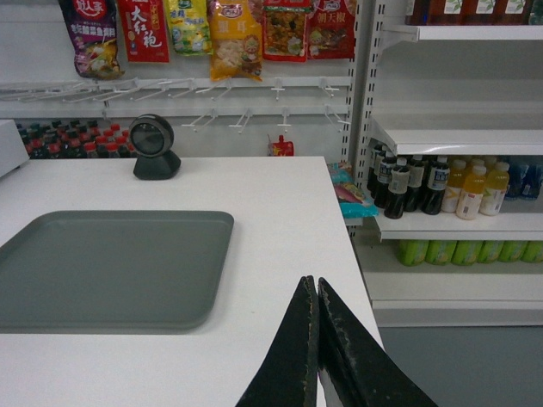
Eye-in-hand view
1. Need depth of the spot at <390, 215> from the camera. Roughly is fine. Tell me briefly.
Its depth is about 114 cm.
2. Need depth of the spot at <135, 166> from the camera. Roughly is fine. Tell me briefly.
Its depth is about 76 cm.
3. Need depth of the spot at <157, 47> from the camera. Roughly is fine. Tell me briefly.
Its depth is about 111 cm.
